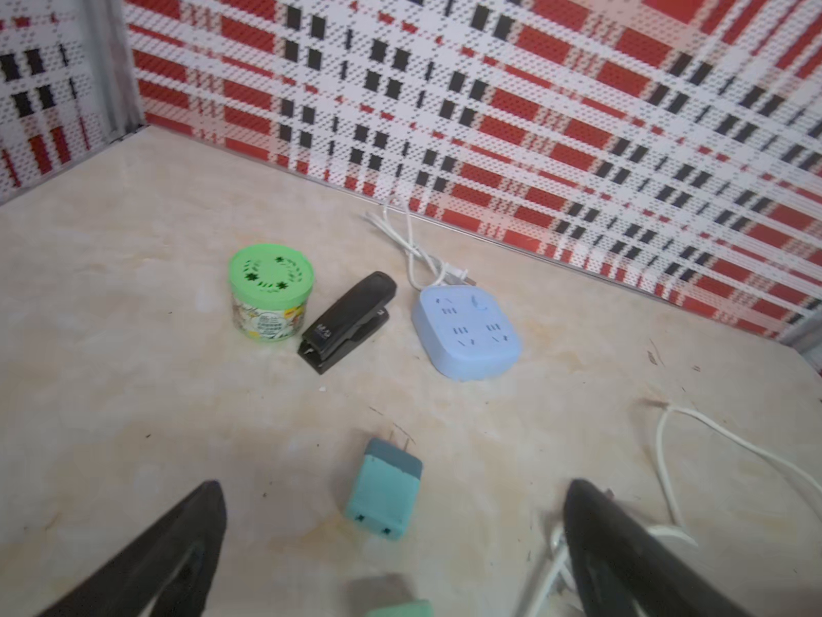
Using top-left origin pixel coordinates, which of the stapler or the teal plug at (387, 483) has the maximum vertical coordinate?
the teal plug
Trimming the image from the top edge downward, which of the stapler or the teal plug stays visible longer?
the teal plug
